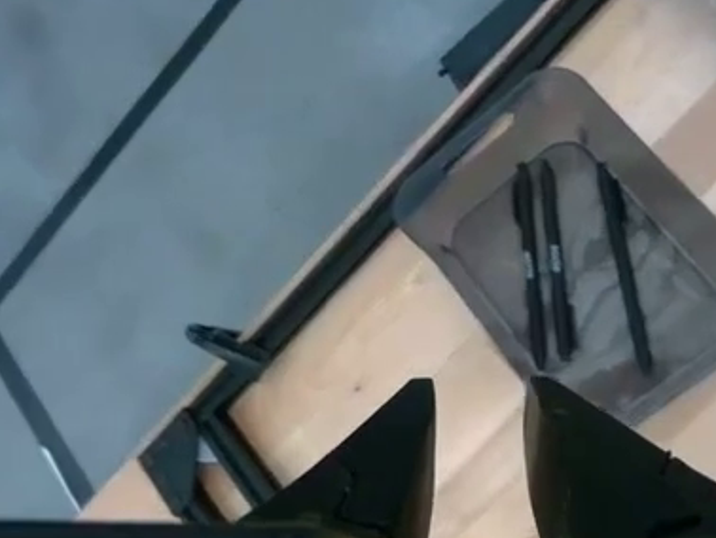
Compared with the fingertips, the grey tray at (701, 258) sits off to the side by sixteen centimetres to the right.
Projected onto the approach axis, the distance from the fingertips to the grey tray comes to twenty-seven centimetres.
